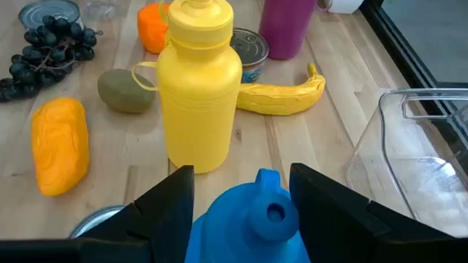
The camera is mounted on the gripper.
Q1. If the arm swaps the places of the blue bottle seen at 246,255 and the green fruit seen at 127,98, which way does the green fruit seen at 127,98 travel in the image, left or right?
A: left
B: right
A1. B

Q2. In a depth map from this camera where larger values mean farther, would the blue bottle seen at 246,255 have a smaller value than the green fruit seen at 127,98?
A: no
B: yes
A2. B

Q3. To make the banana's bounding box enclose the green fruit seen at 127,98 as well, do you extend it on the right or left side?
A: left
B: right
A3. A

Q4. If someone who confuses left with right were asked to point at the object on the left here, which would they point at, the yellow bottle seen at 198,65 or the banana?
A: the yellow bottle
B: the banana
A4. B

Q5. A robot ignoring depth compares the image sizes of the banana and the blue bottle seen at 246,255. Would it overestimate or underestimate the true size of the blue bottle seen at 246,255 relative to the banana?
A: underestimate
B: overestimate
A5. B

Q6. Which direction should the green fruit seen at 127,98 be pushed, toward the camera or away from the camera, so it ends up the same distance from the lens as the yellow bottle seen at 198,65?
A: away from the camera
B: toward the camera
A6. B

